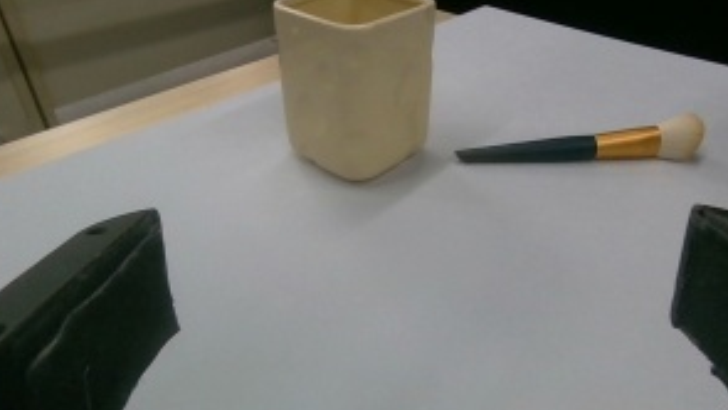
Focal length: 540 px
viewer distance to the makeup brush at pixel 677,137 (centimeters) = 37
